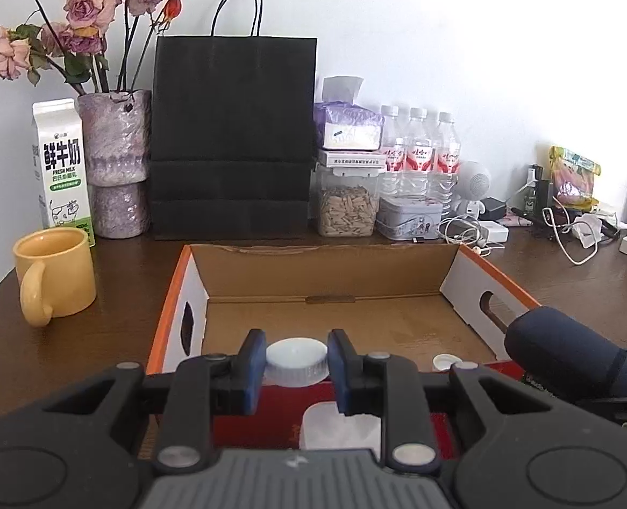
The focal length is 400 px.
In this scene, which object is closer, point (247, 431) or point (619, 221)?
point (247, 431)

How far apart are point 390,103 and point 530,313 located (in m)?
0.601

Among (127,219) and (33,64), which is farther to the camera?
(127,219)

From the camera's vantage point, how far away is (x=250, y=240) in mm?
645

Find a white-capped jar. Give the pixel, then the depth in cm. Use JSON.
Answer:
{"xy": [297, 361], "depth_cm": 13.0}

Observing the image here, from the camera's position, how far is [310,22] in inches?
25.15

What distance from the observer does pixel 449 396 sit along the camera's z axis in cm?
9.1

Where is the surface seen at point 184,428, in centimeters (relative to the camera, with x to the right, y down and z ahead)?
(-2.3, 3.2, 6.6)

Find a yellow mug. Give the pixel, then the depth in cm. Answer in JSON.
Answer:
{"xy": [56, 272], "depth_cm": 36.3}

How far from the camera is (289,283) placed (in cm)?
45.7

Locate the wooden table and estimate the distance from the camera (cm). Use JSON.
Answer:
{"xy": [48, 355], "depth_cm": 32.0}

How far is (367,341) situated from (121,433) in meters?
0.350

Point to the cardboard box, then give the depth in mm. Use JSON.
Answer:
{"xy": [322, 280], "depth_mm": 463}

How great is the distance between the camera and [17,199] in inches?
24.95

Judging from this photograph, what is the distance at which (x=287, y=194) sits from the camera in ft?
2.091

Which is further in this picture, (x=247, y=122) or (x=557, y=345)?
(x=247, y=122)

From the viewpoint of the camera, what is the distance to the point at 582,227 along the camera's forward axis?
74.3 centimetres

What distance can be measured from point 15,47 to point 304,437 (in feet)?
1.854

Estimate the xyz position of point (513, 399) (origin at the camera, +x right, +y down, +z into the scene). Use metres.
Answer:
(0.047, 0.034, 0.081)

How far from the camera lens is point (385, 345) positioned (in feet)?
1.292

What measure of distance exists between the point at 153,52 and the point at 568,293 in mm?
771
